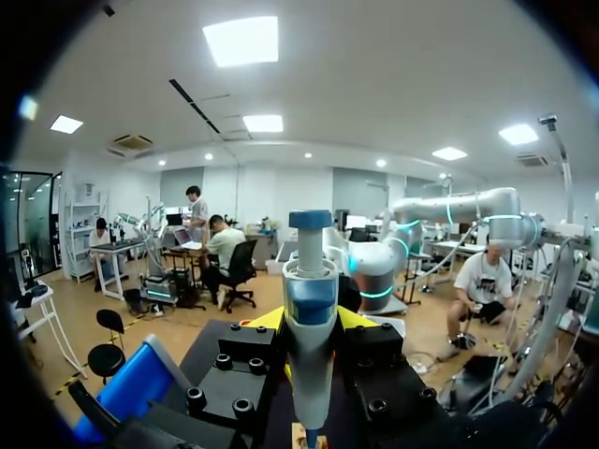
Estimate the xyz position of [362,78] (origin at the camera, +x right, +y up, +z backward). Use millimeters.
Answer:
(553, 1603, -1527)

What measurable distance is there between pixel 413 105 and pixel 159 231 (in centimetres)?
392.5

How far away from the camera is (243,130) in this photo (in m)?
3.026

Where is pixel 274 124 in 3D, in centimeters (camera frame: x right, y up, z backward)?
(-53.8, 171.8, -277.2)

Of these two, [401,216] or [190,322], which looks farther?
[190,322]

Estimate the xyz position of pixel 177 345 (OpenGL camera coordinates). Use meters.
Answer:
(-1.230, -1.049, -1.338)

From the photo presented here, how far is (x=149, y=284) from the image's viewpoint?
6.296ft

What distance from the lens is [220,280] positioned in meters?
2.173

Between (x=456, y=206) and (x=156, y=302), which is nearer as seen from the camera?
(x=456, y=206)

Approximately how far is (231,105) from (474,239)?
4744mm

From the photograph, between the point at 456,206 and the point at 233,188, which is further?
the point at 233,188

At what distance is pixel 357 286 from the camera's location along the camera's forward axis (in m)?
0.276

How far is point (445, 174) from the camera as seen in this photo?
15.042 ft

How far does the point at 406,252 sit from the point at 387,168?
5.259m

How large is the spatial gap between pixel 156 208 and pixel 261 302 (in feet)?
7.466

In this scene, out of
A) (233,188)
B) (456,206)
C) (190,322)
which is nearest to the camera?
(456,206)

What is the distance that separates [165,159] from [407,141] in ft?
17.651

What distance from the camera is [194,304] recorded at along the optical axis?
84.39 inches

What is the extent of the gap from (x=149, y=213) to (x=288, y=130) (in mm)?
2645

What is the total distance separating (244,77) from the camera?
1.507m

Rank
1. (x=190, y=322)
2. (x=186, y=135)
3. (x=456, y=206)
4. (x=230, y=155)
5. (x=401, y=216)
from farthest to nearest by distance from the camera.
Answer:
(x=230, y=155) > (x=186, y=135) > (x=190, y=322) > (x=401, y=216) > (x=456, y=206)

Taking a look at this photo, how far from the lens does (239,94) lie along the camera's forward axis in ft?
6.087

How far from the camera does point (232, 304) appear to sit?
236.4 cm
